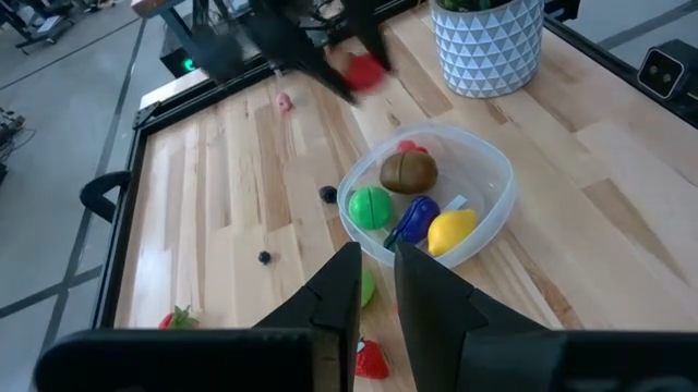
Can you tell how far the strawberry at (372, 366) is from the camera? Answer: Roughly 314 millimetres.
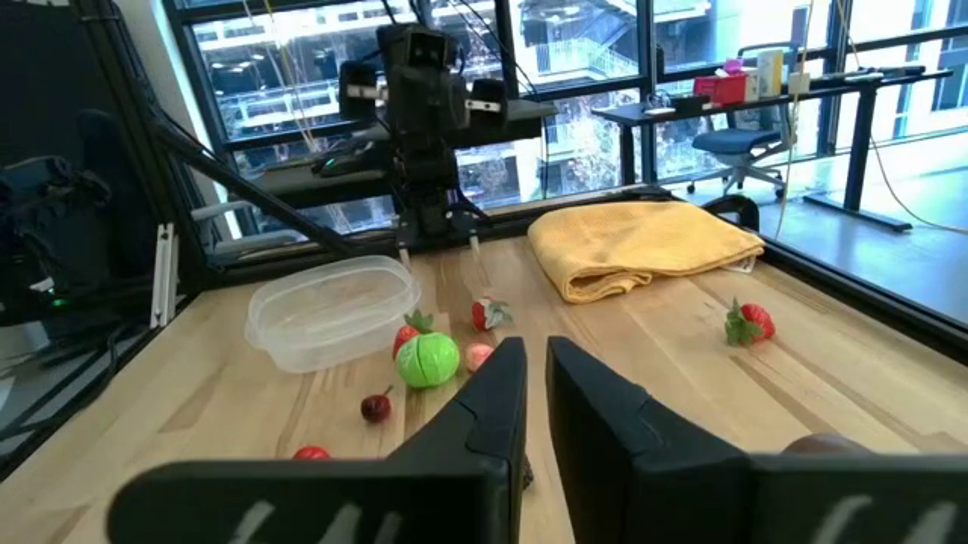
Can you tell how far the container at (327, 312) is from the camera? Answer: Roughly 577 millimetres.
